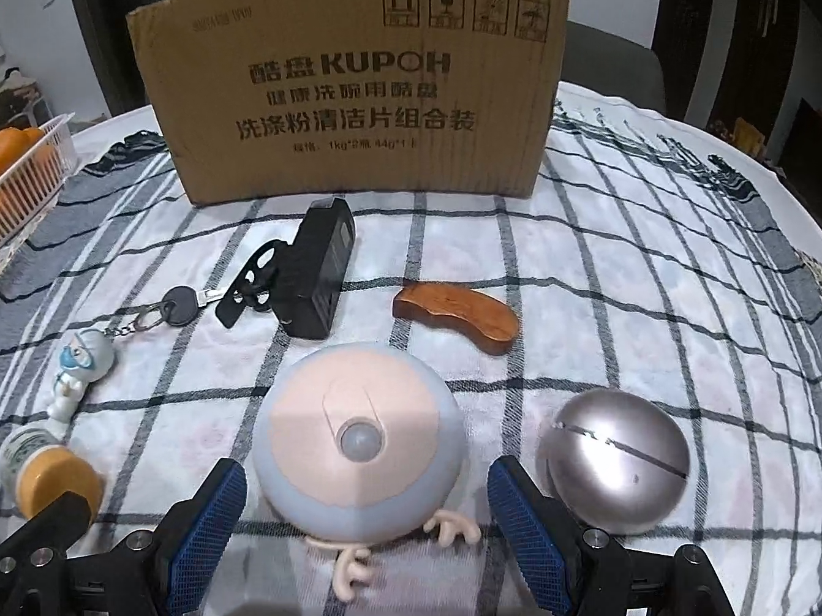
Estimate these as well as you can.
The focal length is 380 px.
The round pink-and-white dome light at x=361, y=439 has a width of 7 centimetres.
Depth comparison of the cardboard box at x=346, y=87 and the round pink-and-white dome light at x=361, y=439: the farther is the cardboard box.
The actual distance between the cardboard box at x=346, y=87 and the black adapter at x=313, y=267 is close to 10 centimetres.
The distance from the camera to the black adapter at x=313, y=267 is 15 centimetres.
